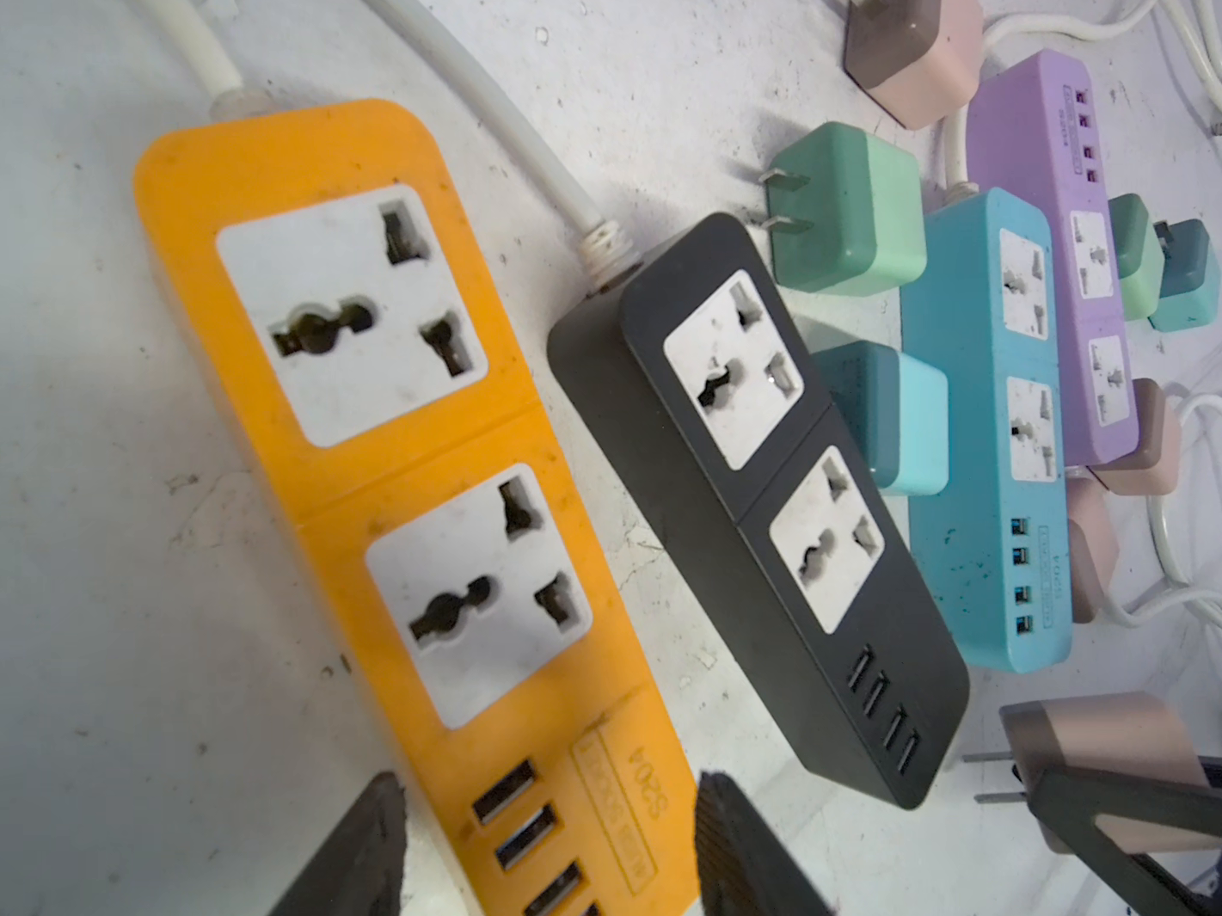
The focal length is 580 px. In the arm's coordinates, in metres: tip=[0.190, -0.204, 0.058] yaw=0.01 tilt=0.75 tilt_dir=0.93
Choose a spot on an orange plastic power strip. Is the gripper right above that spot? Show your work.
Orange plastic power strip: at (553, 778)
Where the gripper would land: (519, 785)
Gap right in the picture ≈ 0.007 m
Gap up in the picture ≈ 0.000 m
Picture right, in the arm's axes = (cos(yaw), sin(yaw)) = (cos(0.01), sin(0.01)) = (1.000, 0.010)
Picture up, in the arm's axes = (-sin(yaw), cos(yaw)) = (-0.010, 1.000)
Move = gap right × picture right + gap up × picture up = 0.007 × (1.000, 0.010) + 0.000 × (-0.010, 1.000) = (0.007, 0.000) m
Goal = tip + move = (0.190, -0.204) + (0.007, 0.000) = (0.197, -0.204) m
Length of the move = √(0.007² + 0.000²) = 0.007 m
Lined up (within 0.02 m)? 0.007 < 0.02, so yes
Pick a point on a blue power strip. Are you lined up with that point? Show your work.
Blue power strip: at (978, 312)
Where the gripper would land: (519, 785)
Gap right in the picture ≈ 0.175 m
Gap up in the picture ≈ 0.114 m
Picture right, in the arm's axes = (cos(yaw), sin(yaw)) = (cos(0.01), sin(0.01)) = (1.000, 0.010)
Picture up, in the arm's axes = (-sin(yaw), cos(yaw)) = (-0.010, 1.000)
Move = gap right × picture right + gap up × picture up = 0.175 × (1.000, 0.010) + 0.114 × (-0.010, 1.000) = (0.174, 0.116) m
Goal = tip + move = (0.190, -0.204) + (0.174, 0.116) = (0.364, -0.088) m
Length of the move = √(0.174² + 0.116²) = 0.209 m
Lined up (within 0.02 m)? 0.209 ≥ 0.02, so no
